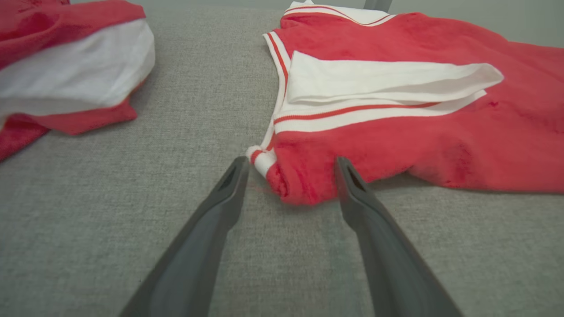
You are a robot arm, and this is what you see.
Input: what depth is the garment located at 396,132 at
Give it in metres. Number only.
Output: 0.119
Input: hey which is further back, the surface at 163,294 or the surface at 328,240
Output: surface at 328,240
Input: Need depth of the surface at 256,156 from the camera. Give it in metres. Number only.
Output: 0.115
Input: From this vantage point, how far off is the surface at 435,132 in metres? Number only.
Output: 0.119
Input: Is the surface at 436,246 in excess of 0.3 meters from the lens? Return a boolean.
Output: false
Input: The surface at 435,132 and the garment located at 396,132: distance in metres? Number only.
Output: 0.022
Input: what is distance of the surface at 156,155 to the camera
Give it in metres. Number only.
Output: 0.120
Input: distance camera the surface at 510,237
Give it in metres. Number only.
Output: 0.108
